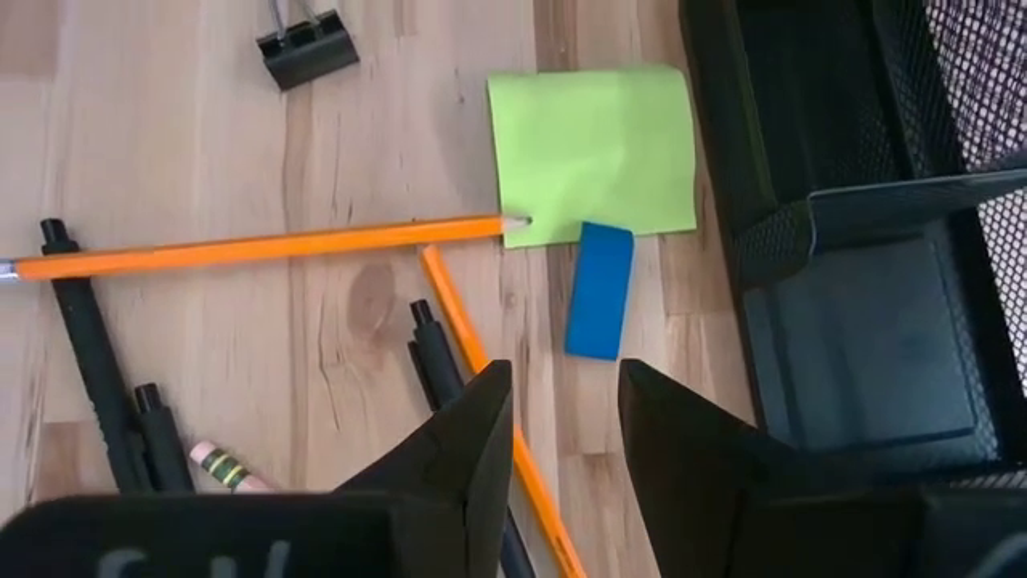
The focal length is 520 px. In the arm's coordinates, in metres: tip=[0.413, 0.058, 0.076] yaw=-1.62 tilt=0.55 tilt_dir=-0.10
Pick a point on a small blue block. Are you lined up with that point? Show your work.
Small blue block: pixel (599, 289)
Spot straight below the gripper: (545, 386)
Error right in the picture: about 0.019 m
Error up in the picture: about 0.034 m
Picture right, in the arm's axes = (cos(yaw), sin(yaw)) = (cos(-1.62), sin(-1.62)) = (-0.049, -0.999)
Picture up, in the arm's axes = (-sin(yaw), cos(yaw)) = (0.999, -0.049)
Move = error right * picture right + error up * picture up = 0.019 * (-0.049, -0.999) + 0.034 * (0.999, -0.049) = (0.033, -0.021) m
New position = tip + move = (0.413, 0.058) + (0.033, -0.021) = (0.446, 0.037) m
Length of the move = sqrt(0.033^2 + (-0.021)^2) = 0.039 m
Lined up (within 0.02 m)? 0.039 >= 0.02, so no
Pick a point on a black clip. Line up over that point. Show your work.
Black clip: pixel (308, 47)
Spot straight below the gripper: (545, 386)
Error right in the picture: about -0.088 m
Error up in the picture: about 0.123 m
Picture right, in the arm's axes = (cos(yaw), sin(yaw)) = (cos(-1.62), sin(-1.62)) = (-0.049, -0.999)
Picture up, in the arm's axes = (-sin(yaw), cos(yaw)) = (0.999, -0.049)
Move = error right * picture right + error up * picture up = -0.088 * (-0.049, -0.999) + 0.123 * (0.999, -0.049) = (0.127, 0.082) m
New position = tip + move = (0.413, 0.058) + (0.127, 0.082) = (0.540, 0.140) m
Length of the move = sqrt(0.127^2 + 0.082^2) = 0.151 m
Lined up before the move (within 0.02 m)? 0.151 >= 0.02, so no
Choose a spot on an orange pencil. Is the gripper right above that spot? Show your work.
Orange pencil: pixel (275, 246)
Spot straight below the gripper: (545, 386)
Error right in the picture: about -0.094 m
Error up in the picture: about 0.046 m
Picture right, in the arm's axes = (cos(yaw), sin(yaw)) = (cos(-1.62), sin(-1.62)) = (-0.049, -0.999)
Picture up, in the arm's axes = (-sin(yaw), cos(yaw)) = (0.999, -0.049)
Move = error right * picture right + error up * picture up = -0.094 * (-0.049, -0.999) + 0.046 * (0.999, -0.049) = (0.051, 0.092) m
New position = tip + move = (0.413, 0.058) + (0.051, 0.092) = (0.464, 0.150) m
Length of the move = sqrt(0.051^2 + 0.092^2) = 0.105 m
Lined up (within 0.02 m)? 0.105 >= 0.02, so no
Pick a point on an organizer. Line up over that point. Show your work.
Organizer: pixel (868, 305)
Spot straight below the gripper: (545, 386)
Error right in the picture: about 0.129 m
Error up in the picture: about 0.031 m
Picture right, in the arm's axes = (cos(yaw), sin(yaw)) = (cos(-1.62), sin(-1.62)) = (-0.049, -0.999)
Picture up, in the arm's axes = (-sin(yaw), cos(yaw)) = (0.999, -0.049)
Move = error right * picture right + error up * picture up = 0.129 * (-0.049, -0.999) + 0.031 * (0.999, -0.049) = (0.025, -0.130) m
New position = tip + move = (0.413, 0.058) + (0.025, -0.130) = (0.438, -0.072) m
Length of the move = sqrt(0.025^2 + (-0.130)^2) = 0.132 m
Lined up before the move (within 0.02 m)? 0.132 >= 0.02, so no
